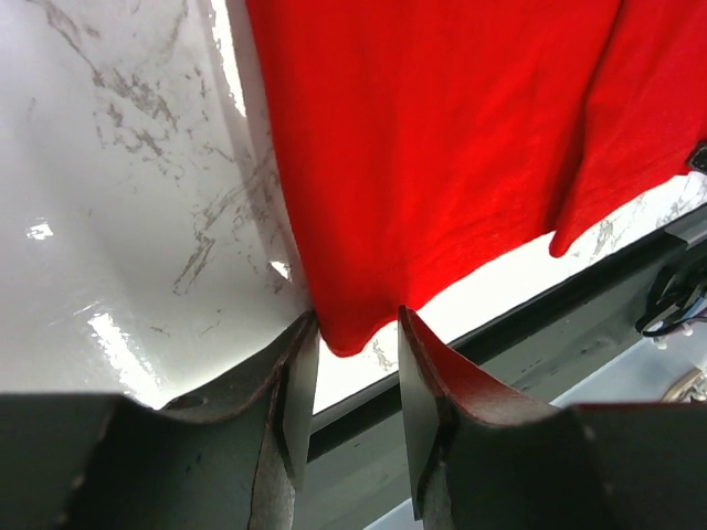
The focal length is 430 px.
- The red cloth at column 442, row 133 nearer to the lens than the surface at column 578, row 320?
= yes
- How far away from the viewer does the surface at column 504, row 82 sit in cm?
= 13.3
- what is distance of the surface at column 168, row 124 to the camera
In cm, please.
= 9.2
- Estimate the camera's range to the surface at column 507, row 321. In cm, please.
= 24.8
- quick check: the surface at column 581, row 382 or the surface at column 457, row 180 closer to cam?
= surface at column 457, row 180
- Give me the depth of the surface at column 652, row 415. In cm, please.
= 3.3
